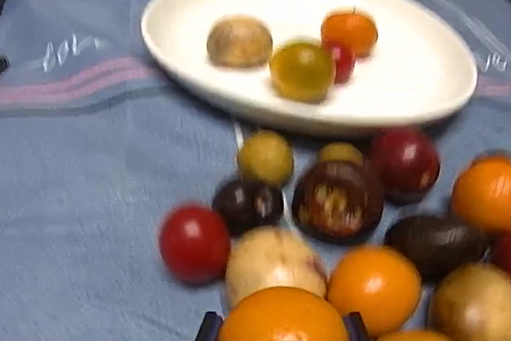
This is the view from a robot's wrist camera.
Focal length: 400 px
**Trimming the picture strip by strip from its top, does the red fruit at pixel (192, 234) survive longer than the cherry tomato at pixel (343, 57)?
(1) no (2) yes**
(2) yes

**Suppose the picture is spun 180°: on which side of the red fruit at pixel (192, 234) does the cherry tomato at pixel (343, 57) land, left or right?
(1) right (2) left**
(2) left

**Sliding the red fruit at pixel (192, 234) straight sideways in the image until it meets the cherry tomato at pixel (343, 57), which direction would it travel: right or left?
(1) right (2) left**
(1) right

